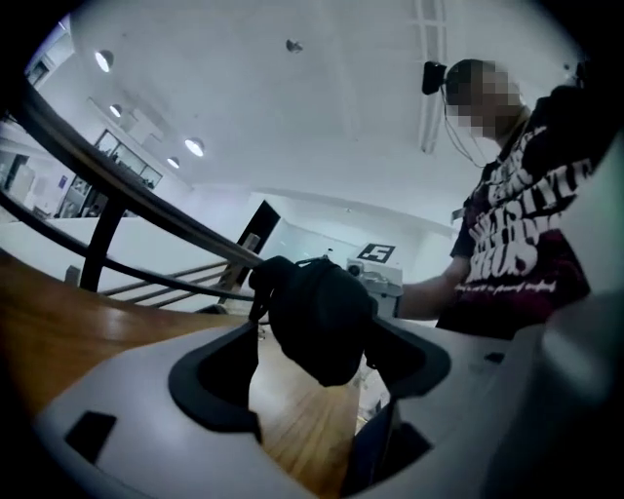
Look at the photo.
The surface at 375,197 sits 1.77 metres from the camera.
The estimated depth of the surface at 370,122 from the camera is 1.91 metres.
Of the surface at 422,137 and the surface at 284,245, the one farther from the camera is the surface at 284,245.
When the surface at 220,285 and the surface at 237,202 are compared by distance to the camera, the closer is the surface at 220,285.
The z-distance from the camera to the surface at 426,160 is 1.69 metres.
